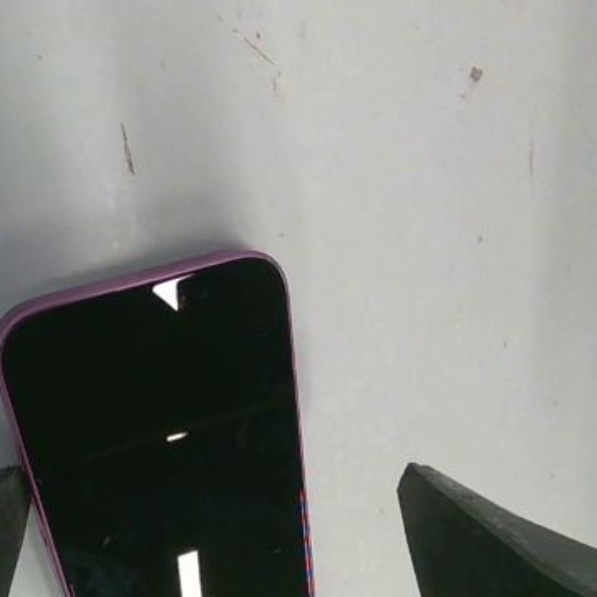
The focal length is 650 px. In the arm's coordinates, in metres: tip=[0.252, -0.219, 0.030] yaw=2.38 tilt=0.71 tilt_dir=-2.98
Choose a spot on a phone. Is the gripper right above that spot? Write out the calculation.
Phone: pixel (148, 383)
Where the gripper would land: (182, 442)
Gap right in the image ≈ -0.008 m
Gap up in the image ≈ 0.017 m
Image right, in the arm's axes = (cos(yaw), sin(yaw)) = (cos(2.38), sin(2.38)) = (-0.724, 0.690)
Image up, in the arm's axes = (-sin(yaw), cos(yaw)) = (-0.690, -0.724)
Move = gap right * image right + gap up * image up = -0.008 * (-0.724, 0.690) + 0.017 * (-0.690, -0.724) = (-0.006, -0.018) m
New position = tip + move = (0.252, -0.219) + (-0.006, -0.018) = (0.246, -0.237) m
Length of the move = sqrt((-0.006)^2 + (-0.018)^2) = 0.019 m
Lined up (within 0.02 m)? 0.019 < 0.02, so yes
